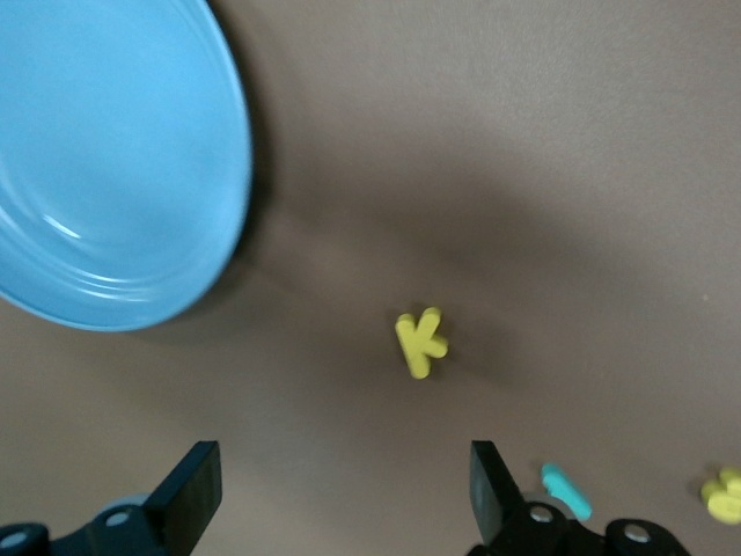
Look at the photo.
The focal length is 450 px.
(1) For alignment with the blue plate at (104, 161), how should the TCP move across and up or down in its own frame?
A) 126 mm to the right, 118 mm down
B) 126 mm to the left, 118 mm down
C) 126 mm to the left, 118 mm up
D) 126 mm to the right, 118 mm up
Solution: C) 126 mm to the left, 118 mm up
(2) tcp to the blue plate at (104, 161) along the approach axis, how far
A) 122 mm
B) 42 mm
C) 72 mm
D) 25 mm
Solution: C) 72 mm
